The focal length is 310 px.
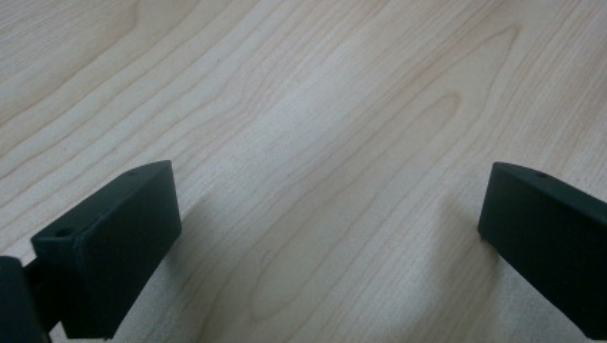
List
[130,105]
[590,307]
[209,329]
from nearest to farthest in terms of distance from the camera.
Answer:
1. [590,307]
2. [209,329]
3. [130,105]

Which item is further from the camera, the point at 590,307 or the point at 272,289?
the point at 272,289

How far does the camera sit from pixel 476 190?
0.340ft

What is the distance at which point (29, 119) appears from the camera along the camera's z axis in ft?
0.378

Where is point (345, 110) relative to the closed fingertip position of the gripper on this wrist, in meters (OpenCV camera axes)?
(0.006, -0.029, 0.004)

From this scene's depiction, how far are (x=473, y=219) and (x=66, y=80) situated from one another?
16.0 cm

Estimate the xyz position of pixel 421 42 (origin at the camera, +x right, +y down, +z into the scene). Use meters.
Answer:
(0.051, -0.055, 0.131)

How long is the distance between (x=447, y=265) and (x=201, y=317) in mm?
74

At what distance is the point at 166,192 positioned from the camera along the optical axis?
0.257 ft

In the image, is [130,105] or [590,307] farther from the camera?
[130,105]

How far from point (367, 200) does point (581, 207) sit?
0.053m

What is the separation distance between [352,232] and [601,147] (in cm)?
9.6

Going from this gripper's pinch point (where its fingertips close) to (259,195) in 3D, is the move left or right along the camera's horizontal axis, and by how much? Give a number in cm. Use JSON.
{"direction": "left", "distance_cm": 2.5}

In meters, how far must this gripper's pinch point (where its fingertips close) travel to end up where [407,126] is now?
0.036

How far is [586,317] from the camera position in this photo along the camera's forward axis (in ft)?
0.205

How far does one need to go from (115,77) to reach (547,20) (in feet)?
0.610

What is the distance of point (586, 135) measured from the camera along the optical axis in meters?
0.112

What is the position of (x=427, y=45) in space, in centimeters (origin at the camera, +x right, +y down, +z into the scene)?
(5.3, -5.3, 13.0)

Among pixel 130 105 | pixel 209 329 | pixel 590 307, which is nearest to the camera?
pixel 590 307

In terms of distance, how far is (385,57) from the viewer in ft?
0.416

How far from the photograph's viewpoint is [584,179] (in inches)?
4.11

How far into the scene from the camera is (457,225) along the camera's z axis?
0.323ft

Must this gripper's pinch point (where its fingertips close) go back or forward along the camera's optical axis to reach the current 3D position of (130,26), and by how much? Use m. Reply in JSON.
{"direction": "forward", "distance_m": 0.023}

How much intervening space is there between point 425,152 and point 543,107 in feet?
0.169

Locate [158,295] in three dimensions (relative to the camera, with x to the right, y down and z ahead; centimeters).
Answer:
(-4.2, 3.6, 9.0)

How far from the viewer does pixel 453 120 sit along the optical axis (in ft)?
0.376
